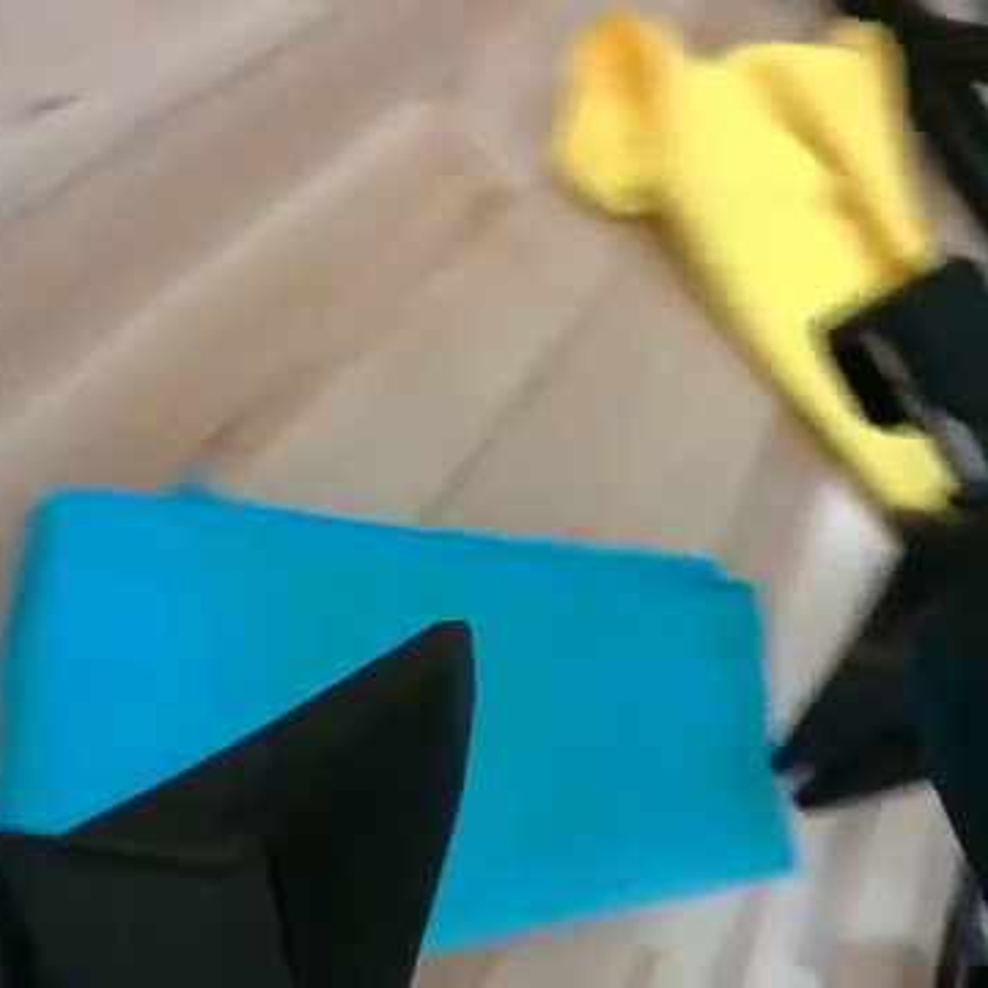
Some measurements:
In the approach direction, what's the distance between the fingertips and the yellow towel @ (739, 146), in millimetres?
Approx. 304 mm

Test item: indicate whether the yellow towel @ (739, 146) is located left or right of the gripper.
Right

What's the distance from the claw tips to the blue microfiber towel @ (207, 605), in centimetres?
Approx. 13.3 cm

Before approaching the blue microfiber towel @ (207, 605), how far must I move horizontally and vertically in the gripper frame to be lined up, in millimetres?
Left by 99 mm / down by 33 mm

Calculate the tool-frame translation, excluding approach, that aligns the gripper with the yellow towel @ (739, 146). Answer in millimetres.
Right by 46 mm / up by 69 mm

